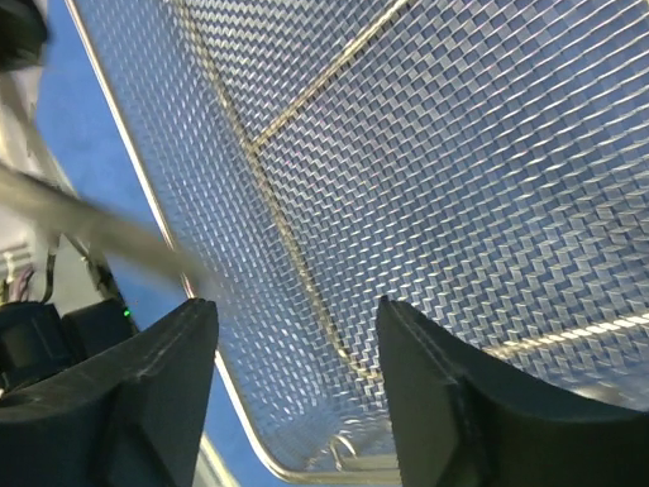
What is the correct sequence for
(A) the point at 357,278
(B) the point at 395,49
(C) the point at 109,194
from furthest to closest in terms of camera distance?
(C) the point at 109,194, (A) the point at 357,278, (B) the point at 395,49

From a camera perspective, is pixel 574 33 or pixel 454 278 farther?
pixel 454 278

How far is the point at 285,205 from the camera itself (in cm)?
29.9

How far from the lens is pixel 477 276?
222 millimetres

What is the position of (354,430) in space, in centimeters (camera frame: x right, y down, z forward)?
(1.4, 9.0, 24.0)

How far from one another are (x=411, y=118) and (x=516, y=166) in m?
0.052

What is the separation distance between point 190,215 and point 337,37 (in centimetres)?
12.8

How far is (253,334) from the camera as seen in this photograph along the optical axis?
0.933ft

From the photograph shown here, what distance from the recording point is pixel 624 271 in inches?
7.12

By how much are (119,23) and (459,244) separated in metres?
0.250

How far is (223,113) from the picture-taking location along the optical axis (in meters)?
0.319

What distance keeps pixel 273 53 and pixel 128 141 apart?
0.097 meters

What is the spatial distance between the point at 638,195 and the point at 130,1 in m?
0.309

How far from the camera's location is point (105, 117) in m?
0.443

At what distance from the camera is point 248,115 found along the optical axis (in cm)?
30.3

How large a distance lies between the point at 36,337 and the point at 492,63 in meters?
0.414

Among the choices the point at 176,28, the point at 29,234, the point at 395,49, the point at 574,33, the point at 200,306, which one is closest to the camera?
the point at 200,306

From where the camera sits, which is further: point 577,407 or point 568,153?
point 568,153

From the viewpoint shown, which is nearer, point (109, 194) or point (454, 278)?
point (454, 278)

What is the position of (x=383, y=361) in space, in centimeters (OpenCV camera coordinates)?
(1.7, 3.4, 14.4)

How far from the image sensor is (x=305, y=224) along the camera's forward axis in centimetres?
29.1

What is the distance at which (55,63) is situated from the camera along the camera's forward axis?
500 millimetres

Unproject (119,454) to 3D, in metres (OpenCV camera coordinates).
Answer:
(-0.030, 0.031, 0.071)
